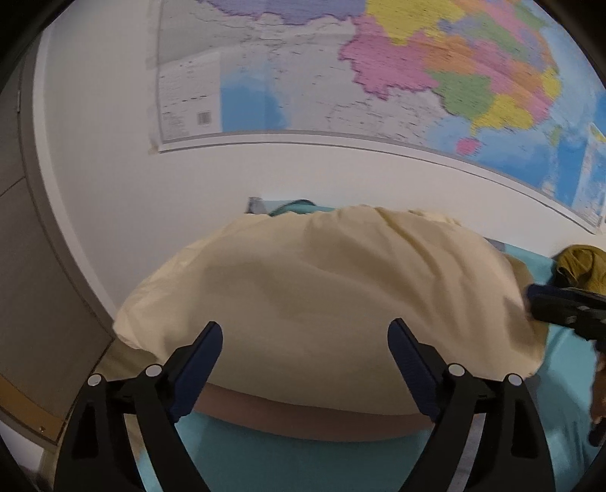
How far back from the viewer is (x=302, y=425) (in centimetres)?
13.6

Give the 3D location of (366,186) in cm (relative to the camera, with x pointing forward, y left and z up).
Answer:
(32.3, -9.1, 10.6)

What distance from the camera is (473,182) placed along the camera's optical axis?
26.3cm

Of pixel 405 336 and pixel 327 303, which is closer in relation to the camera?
pixel 405 336

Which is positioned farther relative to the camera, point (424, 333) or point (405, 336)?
point (424, 333)

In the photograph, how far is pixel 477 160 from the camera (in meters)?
0.246

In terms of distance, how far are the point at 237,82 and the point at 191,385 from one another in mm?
399

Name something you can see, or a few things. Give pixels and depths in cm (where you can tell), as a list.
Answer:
- large pale yellow garment (333, 295): 15.5 cm
- olive garment (579, 265)
- map (416, 75): 21.2 cm

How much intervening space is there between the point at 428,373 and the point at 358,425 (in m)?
0.098

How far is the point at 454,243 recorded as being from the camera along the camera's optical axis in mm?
175

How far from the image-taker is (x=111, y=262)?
0.732 m

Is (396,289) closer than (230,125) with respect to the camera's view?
Yes

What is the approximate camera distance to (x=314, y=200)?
364 millimetres

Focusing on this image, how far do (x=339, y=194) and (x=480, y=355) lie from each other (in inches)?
11.40

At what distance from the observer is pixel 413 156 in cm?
27.9

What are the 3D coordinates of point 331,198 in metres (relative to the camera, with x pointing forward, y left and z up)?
(0.352, -0.042, 0.092)

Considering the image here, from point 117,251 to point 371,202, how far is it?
862 millimetres

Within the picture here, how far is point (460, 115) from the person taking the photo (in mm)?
221
